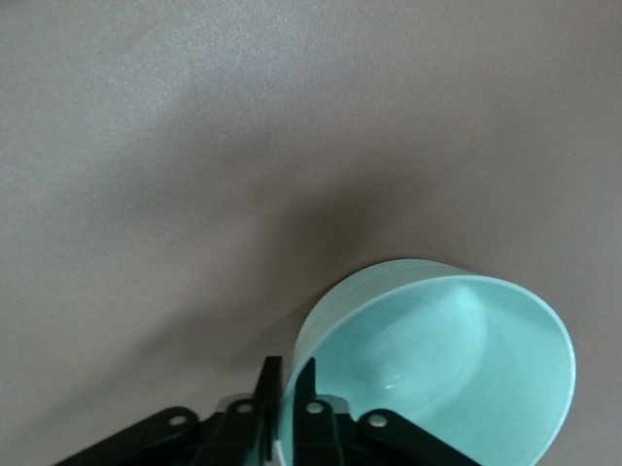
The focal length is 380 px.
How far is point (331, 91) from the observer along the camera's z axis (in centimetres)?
14.1

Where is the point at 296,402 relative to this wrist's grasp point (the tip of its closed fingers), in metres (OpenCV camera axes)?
(0.005, -0.007, -0.040)

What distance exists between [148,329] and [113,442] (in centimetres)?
6.7

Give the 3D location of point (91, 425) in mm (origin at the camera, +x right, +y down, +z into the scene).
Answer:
(-104, 88, 174)

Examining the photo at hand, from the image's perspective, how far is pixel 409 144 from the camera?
0.498ft

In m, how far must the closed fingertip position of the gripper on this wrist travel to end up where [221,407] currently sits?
0.04

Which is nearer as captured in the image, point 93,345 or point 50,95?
point 50,95

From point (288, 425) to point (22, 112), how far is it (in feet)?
0.47

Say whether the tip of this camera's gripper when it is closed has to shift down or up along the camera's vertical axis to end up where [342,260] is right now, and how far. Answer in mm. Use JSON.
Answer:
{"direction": "up", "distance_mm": 52}

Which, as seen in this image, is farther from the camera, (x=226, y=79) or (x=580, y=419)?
(x=580, y=419)

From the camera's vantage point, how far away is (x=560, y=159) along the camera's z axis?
164 mm

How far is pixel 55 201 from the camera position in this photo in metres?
0.14

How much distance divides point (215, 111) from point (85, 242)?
0.07 m

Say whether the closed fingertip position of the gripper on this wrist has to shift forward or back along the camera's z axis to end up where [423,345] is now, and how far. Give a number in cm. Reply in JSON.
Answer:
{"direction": "forward", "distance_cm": 2.4}

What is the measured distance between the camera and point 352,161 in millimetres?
151

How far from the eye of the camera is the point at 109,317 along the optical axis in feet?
0.52

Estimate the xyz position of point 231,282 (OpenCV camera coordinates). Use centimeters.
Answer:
(-3.5, 1.9, 16.1)

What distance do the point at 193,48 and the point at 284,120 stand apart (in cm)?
4.0

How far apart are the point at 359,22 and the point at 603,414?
257 mm

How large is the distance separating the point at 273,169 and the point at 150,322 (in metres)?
0.09

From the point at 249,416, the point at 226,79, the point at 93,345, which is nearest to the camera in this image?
the point at 249,416

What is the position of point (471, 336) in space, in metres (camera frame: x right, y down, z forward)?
(0.079, 0.050, 0.187)

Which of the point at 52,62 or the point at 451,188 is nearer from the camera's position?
the point at 52,62

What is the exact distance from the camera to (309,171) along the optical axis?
150 millimetres

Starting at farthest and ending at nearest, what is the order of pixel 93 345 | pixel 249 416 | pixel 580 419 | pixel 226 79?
pixel 580 419 → pixel 93 345 → pixel 226 79 → pixel 249 416

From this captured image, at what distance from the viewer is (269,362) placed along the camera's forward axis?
6.07 inches

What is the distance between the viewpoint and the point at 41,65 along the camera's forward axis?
126 mm
